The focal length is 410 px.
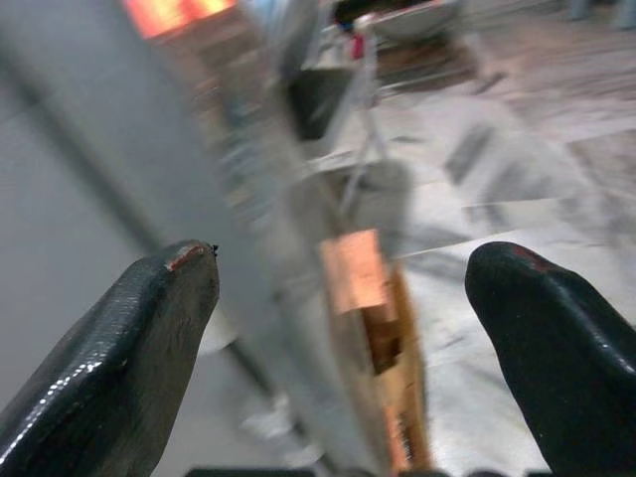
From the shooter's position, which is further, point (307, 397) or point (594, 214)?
point (594, 214)

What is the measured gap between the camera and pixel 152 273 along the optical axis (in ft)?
0.243

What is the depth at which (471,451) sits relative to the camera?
734 mm

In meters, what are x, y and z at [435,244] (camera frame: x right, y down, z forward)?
(0.295, 0.014, 1.053)

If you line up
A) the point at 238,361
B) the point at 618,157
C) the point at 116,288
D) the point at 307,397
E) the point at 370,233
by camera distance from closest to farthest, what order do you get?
the point at 116,288 → the point at 238,361 → the point at 307,397 → the point at 370,233 → the point at 618,157

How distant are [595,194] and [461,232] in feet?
1.210

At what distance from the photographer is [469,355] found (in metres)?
0.848

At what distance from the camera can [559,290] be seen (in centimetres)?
7.1

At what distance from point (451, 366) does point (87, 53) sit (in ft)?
2.798

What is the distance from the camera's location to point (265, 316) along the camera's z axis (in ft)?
0.789

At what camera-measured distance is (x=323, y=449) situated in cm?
35.5

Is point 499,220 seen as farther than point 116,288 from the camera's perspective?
Yes

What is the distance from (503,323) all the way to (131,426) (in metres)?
0.076

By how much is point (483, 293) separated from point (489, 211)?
1.087 metres

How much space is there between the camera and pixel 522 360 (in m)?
0.083

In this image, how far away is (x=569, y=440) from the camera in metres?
0.069

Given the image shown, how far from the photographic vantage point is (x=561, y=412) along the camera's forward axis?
0.231 feet

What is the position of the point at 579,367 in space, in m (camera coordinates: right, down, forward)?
(0.042, 0.021, 0.066)

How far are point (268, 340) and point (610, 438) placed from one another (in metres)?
0.201

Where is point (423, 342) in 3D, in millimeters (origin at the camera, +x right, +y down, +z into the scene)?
(222, 224, 886)

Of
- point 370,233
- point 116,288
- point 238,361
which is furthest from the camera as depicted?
point 370,233

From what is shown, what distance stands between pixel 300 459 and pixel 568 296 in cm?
34.1

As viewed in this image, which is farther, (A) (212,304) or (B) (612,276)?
(B) (612,276)
